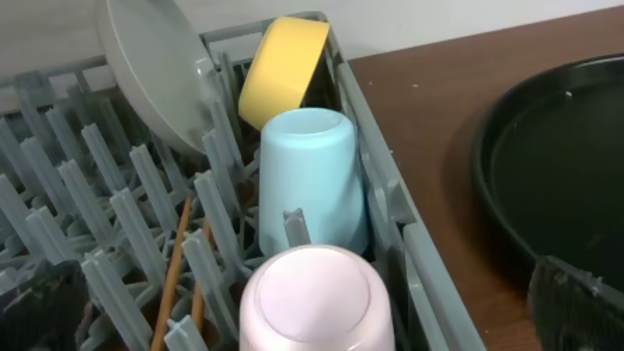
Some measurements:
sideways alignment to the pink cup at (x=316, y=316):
Right 2 millimeters.
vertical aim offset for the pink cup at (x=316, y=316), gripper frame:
Down 67 millimeters.
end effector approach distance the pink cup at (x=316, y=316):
49 millimeters.
